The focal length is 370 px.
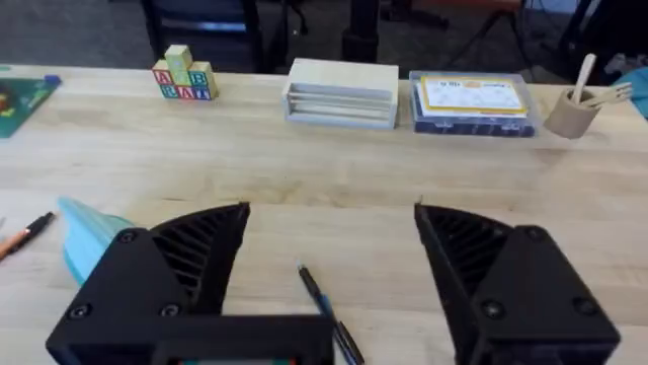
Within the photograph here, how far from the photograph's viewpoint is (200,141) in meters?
0.592

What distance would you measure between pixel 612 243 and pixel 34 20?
382.2 cm

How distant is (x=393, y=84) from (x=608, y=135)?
362mm

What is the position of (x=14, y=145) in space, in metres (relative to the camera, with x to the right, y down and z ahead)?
(-0.496, -0.050, 0.585)

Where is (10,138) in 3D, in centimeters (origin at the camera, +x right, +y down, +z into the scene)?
(-51.2, -6.3, 59.6)

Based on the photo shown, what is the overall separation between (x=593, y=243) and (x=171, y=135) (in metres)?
0.625

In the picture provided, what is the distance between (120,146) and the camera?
0.584 metres

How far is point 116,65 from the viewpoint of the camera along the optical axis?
2.447m

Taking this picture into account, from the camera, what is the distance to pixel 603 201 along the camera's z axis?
1.691 ft

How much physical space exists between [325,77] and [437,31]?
2.375 metres

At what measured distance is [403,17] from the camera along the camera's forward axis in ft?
9.230

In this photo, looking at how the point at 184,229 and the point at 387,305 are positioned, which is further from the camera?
the point at 387,305

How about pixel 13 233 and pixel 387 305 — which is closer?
pixel 387 305

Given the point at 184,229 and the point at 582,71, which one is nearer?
the point at 184,229

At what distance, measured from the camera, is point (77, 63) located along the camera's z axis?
2.467 m

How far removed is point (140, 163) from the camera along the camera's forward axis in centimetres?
55.9

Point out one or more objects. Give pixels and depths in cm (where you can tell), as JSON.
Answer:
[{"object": "bag", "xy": [86, 232], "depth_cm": 35.9}, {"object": "dark pen", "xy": [326, 308]}]

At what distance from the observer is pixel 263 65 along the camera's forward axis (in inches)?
62.58
